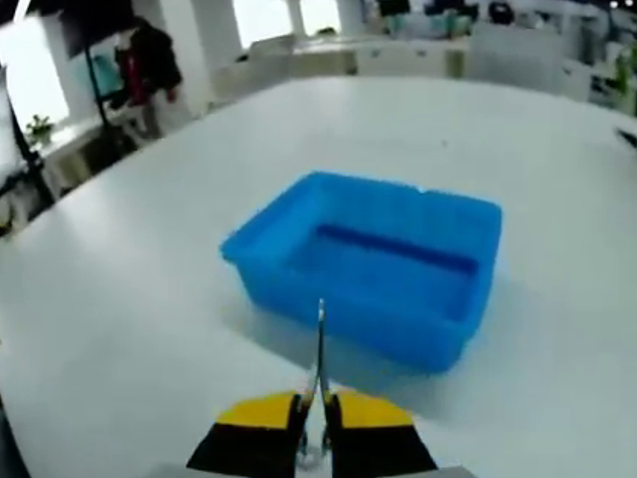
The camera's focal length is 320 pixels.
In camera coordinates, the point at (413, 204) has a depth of 24 cm.
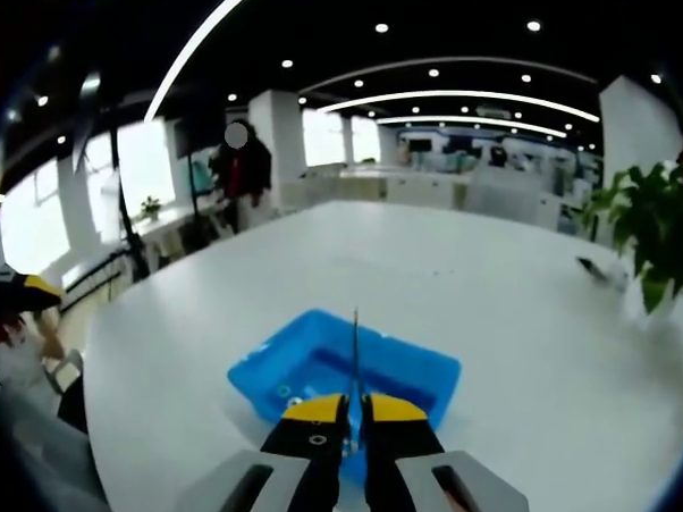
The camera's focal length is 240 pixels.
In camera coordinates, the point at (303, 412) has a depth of 8 cm.
